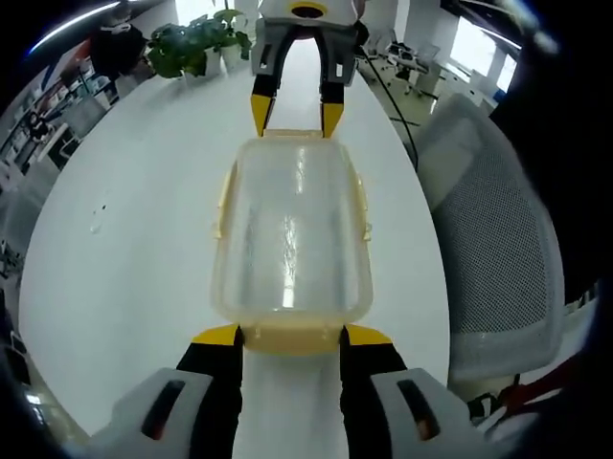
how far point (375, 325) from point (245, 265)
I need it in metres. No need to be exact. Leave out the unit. 0.16
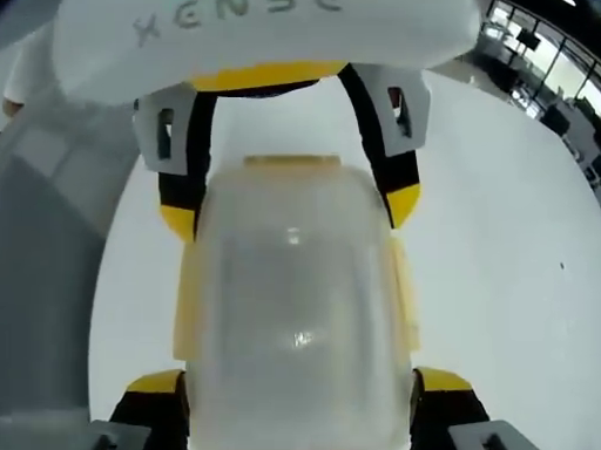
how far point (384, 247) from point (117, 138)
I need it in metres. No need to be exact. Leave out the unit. 0.34
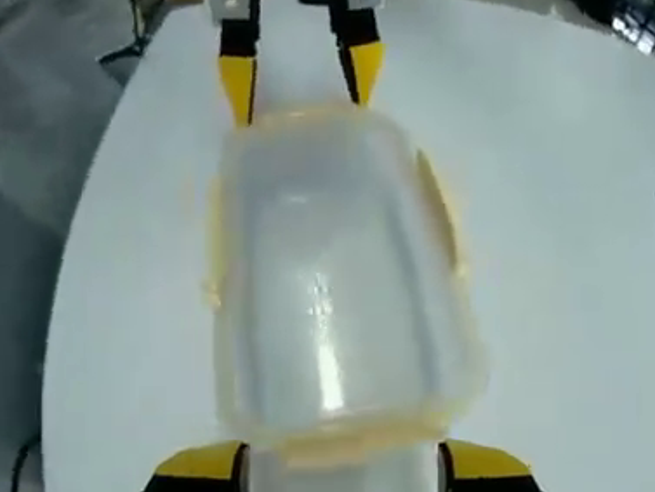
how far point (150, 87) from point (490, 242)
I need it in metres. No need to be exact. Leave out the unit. 0.39
